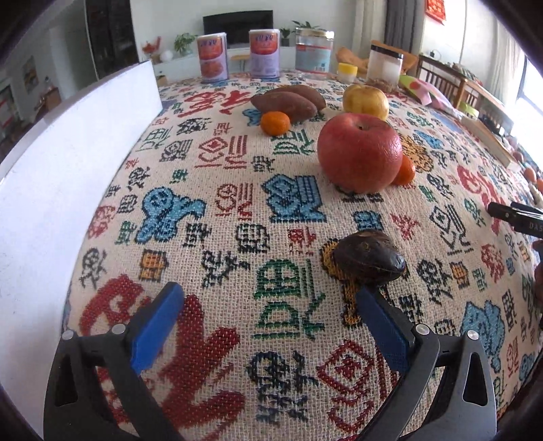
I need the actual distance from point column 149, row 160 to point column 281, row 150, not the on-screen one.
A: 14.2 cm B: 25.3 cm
A
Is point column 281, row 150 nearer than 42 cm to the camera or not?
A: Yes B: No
A
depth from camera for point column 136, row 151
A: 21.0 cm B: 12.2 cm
A
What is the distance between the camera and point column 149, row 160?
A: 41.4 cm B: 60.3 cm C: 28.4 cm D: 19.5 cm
D
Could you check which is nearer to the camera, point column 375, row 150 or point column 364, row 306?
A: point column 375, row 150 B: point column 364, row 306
B
